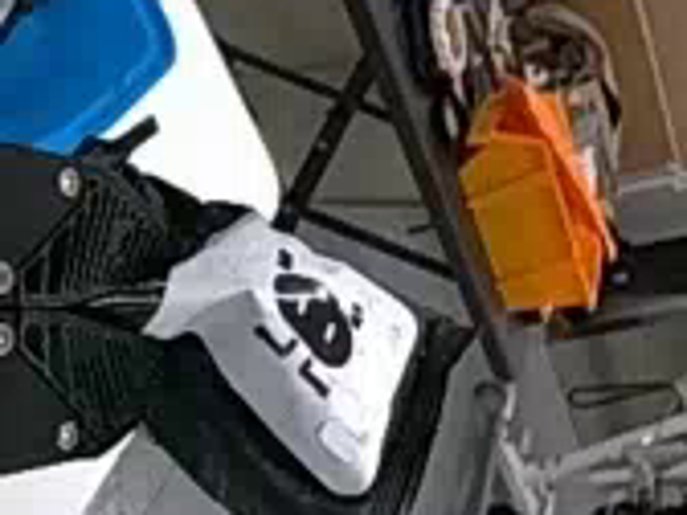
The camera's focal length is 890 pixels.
Question: Is the spot at pixel column 468, row 267 nearer the camera than the spot at pixel column 615, row 480, or is it the reverse?
A) the spot at pixel column 468, row 267 B) the spot at pixel column 615, row 480
Answer: A

Question: Give an estimate of the distance between the spot at pixel column 296, row 47 and the spot at pixel column 468, row 267.
A) 3.1ft B) 1.6ft C) 1.1ft D) 2.2ft
Answer: A

Question: Estimate how far the spot at pixel column 615, row 480 lies from the spot at pixel column 116, row 14 in the physical scene.
A) 13.6ft B) 5.3ft C) 3.3ft D) 8.5ft
Answer: A

